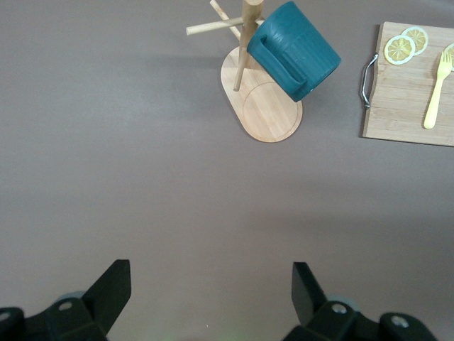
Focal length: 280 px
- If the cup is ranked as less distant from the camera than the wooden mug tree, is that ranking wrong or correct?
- correct
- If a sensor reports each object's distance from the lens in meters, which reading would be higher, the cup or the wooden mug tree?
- the wooden mug tree
